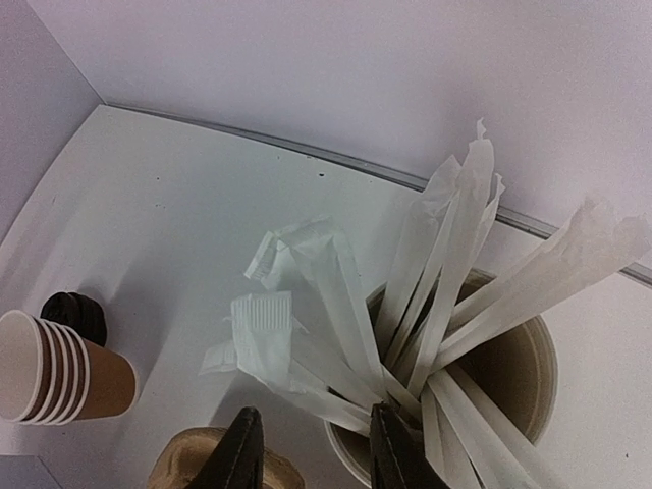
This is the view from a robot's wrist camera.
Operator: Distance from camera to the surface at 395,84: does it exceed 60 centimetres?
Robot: no
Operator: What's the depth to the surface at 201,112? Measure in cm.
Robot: 45.5 centimetres
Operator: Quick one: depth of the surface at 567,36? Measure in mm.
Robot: 154 millimetres
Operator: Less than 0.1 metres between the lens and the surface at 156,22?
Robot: no
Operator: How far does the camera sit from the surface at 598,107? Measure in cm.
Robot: 18.1 centimetres
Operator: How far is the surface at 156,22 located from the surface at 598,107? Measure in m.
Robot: 0.436 metres
